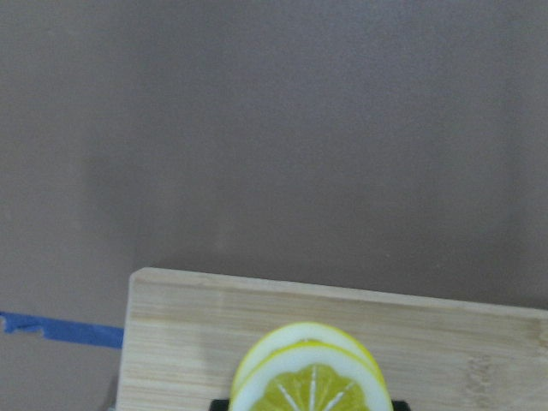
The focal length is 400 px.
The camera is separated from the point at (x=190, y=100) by 19.1 cm.
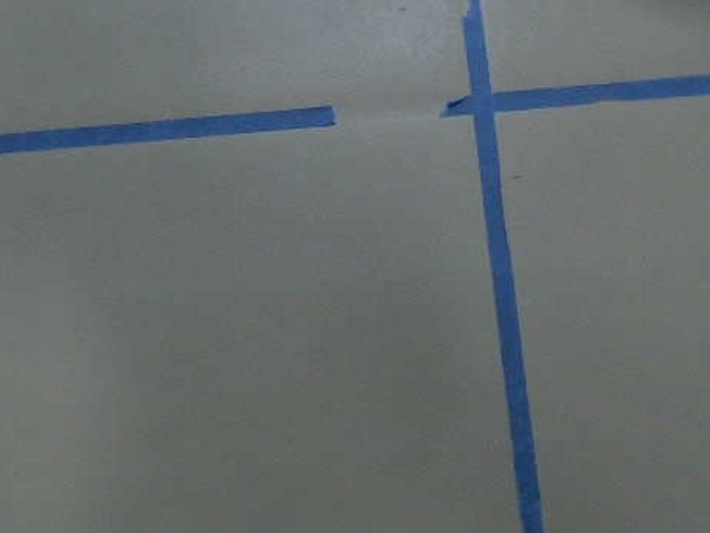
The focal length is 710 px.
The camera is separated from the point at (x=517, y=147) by 34.2 cm.
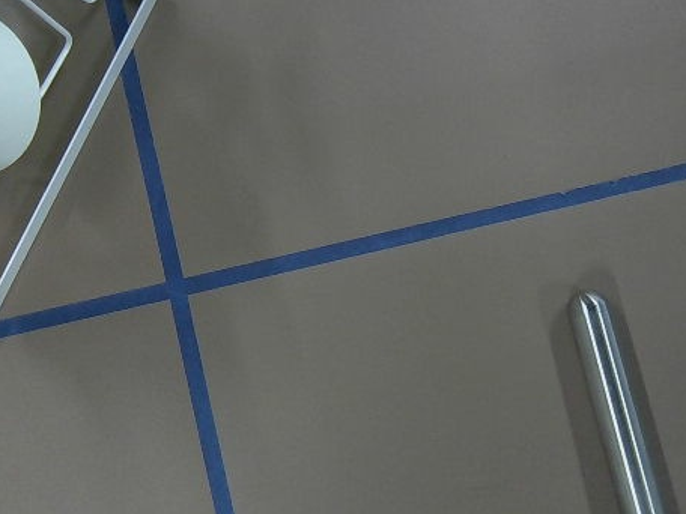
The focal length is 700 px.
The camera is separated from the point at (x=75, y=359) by 40.0 cm.
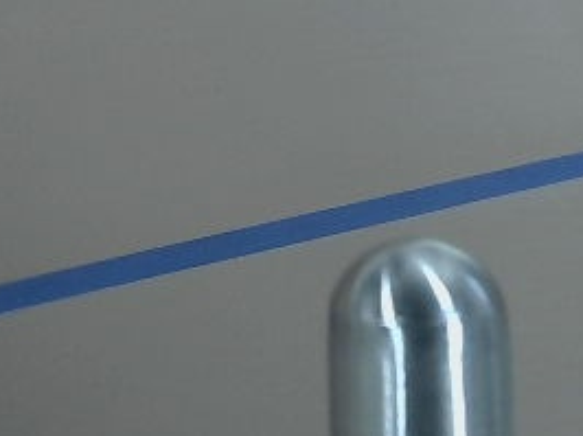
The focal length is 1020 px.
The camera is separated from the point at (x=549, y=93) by 44.2 cm.
